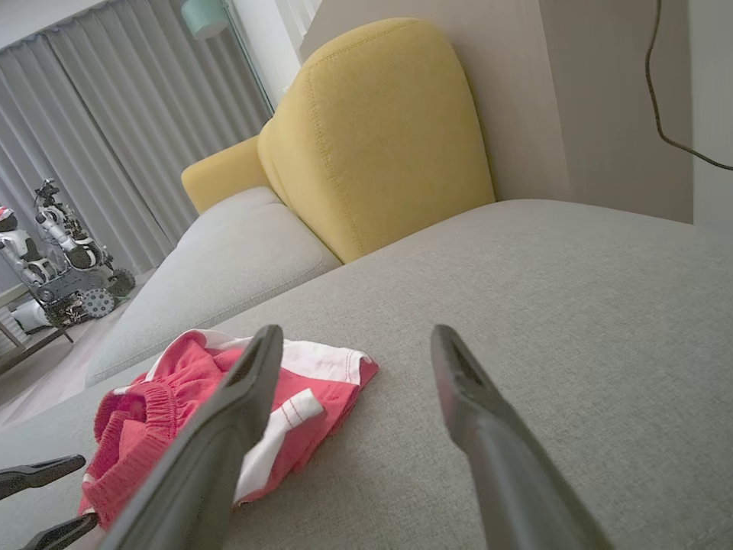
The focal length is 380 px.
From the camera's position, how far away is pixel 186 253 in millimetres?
1216

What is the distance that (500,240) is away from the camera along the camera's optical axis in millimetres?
434

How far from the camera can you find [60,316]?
8.675 feet

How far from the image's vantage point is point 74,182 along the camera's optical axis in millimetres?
3240

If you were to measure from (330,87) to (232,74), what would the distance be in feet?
10.96

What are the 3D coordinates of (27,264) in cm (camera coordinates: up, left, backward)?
(9.2, 278.3, -293.9)

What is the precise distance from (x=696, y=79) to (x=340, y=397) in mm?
737

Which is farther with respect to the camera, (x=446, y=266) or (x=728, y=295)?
(x=446, y=266)

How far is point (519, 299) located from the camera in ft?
1.04

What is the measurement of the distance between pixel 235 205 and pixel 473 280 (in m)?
1.94

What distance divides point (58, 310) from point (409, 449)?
3354 millimetres

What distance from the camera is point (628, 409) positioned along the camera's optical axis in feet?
0.69

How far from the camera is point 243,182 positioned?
2800mm

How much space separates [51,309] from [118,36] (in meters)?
2.29

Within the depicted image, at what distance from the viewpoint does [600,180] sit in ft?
1.96

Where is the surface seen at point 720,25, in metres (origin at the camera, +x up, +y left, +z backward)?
(0.351, -0.496, -0.540)

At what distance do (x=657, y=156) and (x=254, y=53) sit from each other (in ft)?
9.94

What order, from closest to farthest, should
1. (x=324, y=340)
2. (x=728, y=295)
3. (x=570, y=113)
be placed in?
(x=728, y=295)
(x=324, y=340)
(x=570, y=113)

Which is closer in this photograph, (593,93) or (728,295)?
(728,295)

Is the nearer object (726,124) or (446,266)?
(446,266)

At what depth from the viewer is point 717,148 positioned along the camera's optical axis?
2.004ft

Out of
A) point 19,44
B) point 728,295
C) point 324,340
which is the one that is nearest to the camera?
point 728,295

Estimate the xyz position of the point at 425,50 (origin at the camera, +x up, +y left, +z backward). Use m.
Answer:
(0.360, -0.095, -0.633)
